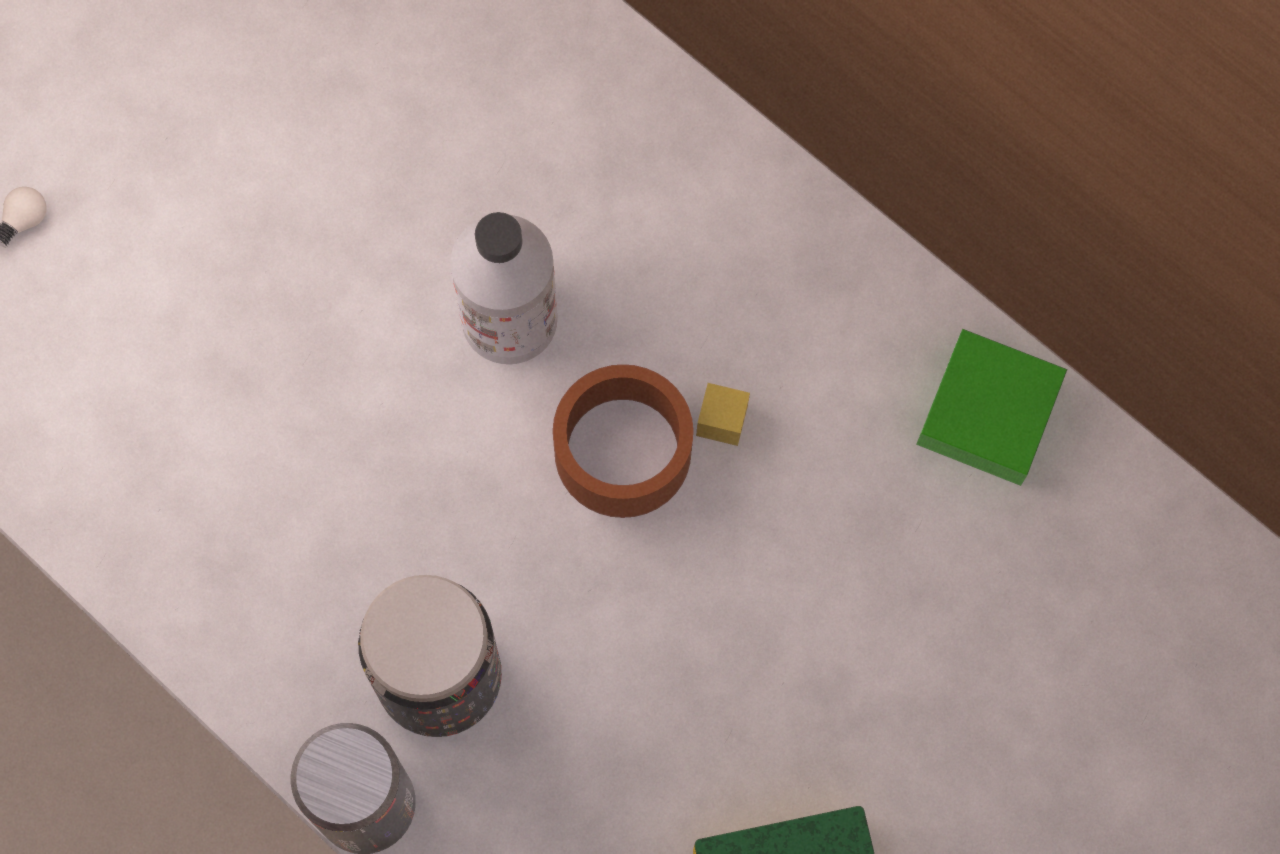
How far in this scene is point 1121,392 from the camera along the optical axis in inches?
76.85

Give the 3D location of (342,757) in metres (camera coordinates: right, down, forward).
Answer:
(-0.181, 0.201, 1.341)

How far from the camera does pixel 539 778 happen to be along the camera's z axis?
4.789 ft

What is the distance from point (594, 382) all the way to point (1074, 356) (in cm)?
63.2

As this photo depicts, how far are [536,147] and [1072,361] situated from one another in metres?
0.615

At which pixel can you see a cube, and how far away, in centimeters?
[722, 414], 150.6 centimeters

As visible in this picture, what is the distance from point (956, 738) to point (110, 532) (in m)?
0.589

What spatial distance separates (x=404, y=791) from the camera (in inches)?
54.16

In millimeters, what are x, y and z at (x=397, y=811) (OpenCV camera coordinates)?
(-151, 239, 1371)

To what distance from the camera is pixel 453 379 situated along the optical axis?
60.78 inches

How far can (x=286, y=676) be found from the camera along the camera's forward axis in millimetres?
1479

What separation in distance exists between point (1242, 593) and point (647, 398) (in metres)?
0.426

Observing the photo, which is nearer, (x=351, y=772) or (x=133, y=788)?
(x=351, y=772)

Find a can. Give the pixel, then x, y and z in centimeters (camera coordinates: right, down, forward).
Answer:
(353, 788), at (-17.3, 21.8, 133.5)

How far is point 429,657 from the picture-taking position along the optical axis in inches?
53.37

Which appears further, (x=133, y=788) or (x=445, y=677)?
(x=133, y=788)

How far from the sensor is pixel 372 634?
53.53 inches

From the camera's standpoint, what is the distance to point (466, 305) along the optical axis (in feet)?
4.806
